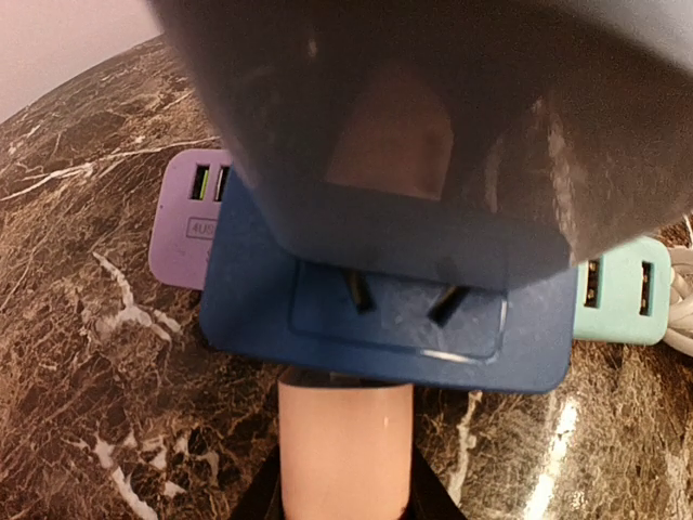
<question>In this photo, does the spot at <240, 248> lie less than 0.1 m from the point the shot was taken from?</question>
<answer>Yes.</answer>
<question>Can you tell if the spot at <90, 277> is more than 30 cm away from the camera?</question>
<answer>No.</answer>
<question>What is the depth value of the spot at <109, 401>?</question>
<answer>11.3 cm.</answer>
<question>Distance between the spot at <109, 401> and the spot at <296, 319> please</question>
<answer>10.0 cm.</answer>
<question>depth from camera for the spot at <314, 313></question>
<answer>6.4 cm.</answer>
